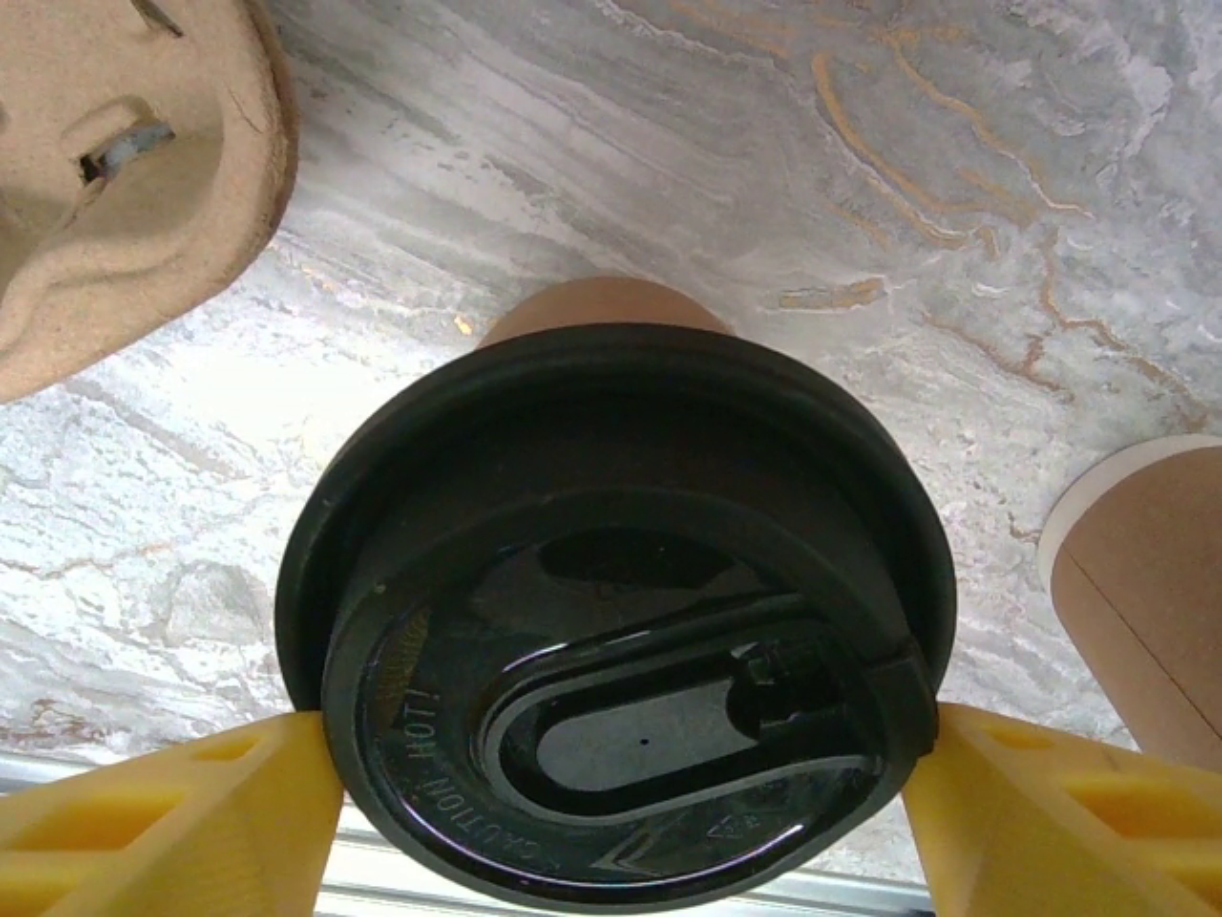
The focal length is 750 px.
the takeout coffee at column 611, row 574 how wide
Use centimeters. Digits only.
7.6

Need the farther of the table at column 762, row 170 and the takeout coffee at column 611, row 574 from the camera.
table

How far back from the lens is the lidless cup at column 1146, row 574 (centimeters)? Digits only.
16.2

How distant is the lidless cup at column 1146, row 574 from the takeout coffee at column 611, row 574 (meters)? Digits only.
0.146

